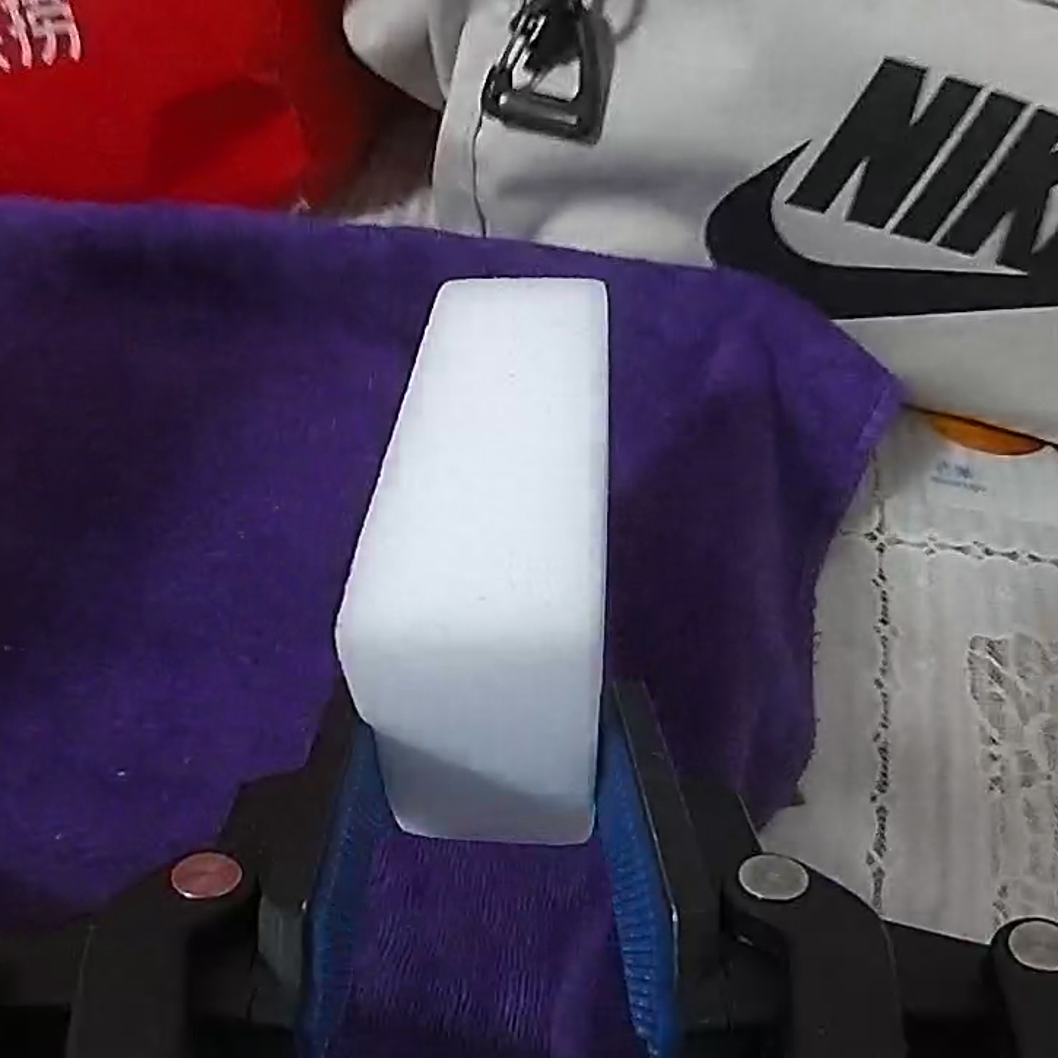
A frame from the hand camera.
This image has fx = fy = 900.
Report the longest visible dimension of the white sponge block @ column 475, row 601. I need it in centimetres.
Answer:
8.2 centimetres.
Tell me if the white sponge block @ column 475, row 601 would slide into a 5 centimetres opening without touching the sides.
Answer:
yes
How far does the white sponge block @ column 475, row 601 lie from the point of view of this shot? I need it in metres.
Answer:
It's about 0.100 metres away.
